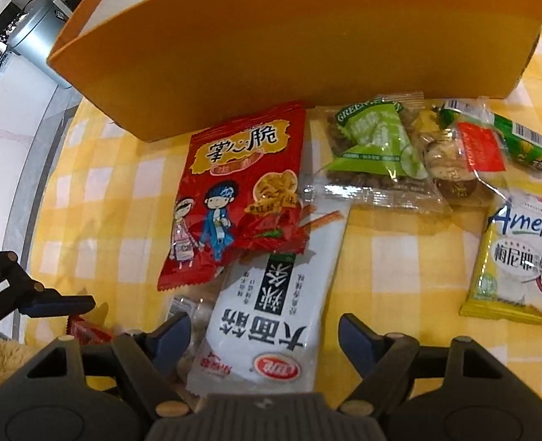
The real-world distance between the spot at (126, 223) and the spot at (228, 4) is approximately 6.7 inches.
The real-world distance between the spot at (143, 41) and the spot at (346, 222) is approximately 6.1 inches.
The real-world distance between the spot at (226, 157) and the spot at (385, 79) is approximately 4.4 inches.
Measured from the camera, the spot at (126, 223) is 8.8 inches away.
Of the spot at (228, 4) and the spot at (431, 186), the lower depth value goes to the spot at (228, 4).
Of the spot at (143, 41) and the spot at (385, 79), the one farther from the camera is the spot at (385, 79).
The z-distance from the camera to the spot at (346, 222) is 7.0 inches.
